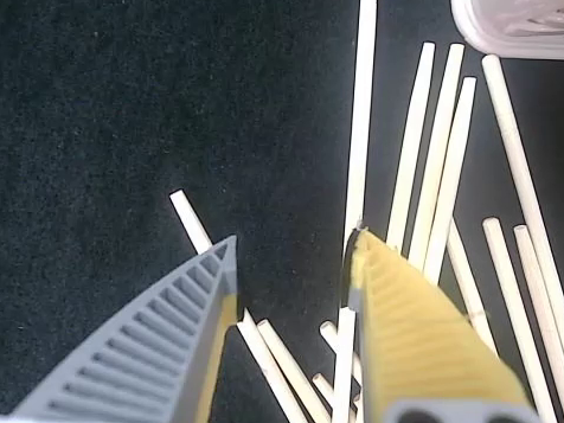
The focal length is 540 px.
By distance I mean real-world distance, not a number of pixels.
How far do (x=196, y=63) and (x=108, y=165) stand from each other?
46 mm

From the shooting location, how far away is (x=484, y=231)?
189 millimetres

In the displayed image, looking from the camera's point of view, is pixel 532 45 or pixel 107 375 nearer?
pixel 107 375

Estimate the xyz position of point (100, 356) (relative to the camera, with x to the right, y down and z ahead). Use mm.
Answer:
(-31, 25, 96)

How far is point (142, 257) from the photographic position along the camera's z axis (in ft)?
0.625

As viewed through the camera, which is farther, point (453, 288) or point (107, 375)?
point (453, 288)

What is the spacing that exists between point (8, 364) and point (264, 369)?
0.090m

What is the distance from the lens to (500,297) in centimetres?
19.2

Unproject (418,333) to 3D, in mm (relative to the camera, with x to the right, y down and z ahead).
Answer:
(26, 23, 102)

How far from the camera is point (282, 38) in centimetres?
17.9

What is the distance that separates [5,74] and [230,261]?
11.2cm

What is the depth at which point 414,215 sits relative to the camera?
0.619 feet

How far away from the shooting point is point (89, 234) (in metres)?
0.189

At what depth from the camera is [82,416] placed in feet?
0.273

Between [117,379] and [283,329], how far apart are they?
4.25 inches

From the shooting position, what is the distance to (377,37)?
0.587 feet
